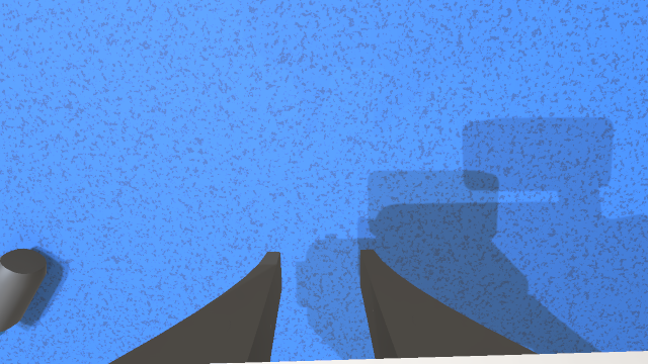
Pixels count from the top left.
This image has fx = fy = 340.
[request] Relative to the gripper's current aim, how far over and up or down is the plug?
[reply] 12.9 cm left, 3.0 cm down.
[request] From the fingertips, how far forward (along the gripper axis) is the plug?
[reply] ~4.5 cm.
[request] How far to the side of the end effector does the spot at pixel (162, 40) lie?
[reply] 6.3 cm left.
[request] Is the spot at pixel (411, 159) on the gripper's right or left side?
[reply] Right.
[request] Horizontal and vertical move so the jaws point at the spot at pixel (316, 199)?
[reply] 0.1 cm left, 0.3 cm up.
[request] Robot, how far forward along the tool axis is the spot at pixel (162, 40) from your fingertips?
[reply] ~6.1 cm.
